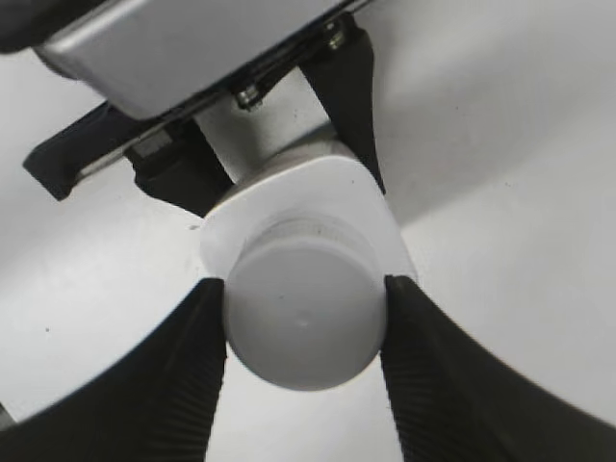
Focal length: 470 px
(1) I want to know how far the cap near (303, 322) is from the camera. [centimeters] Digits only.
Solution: 10.7
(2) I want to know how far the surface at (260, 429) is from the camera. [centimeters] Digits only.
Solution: 26.8
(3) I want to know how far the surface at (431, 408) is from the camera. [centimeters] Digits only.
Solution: 8.2
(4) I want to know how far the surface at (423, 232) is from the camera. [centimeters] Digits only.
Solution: 23.2
